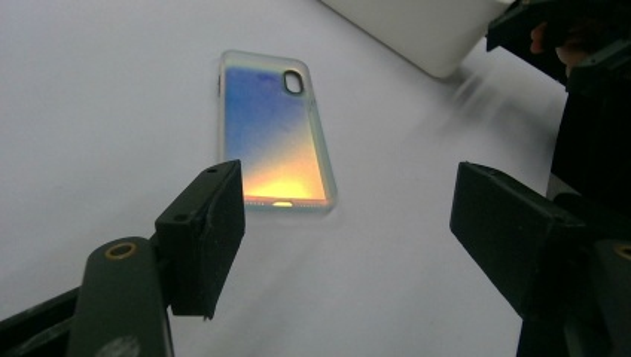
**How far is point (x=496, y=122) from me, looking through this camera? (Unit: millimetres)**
348 mm

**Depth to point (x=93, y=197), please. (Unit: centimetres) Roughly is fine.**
17 cm

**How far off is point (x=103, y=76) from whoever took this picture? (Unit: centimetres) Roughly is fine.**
22 cm

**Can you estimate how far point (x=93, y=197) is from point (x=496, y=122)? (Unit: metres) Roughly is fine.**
0.37 m

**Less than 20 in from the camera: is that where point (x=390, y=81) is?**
yes

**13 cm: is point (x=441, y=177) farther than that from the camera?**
yes

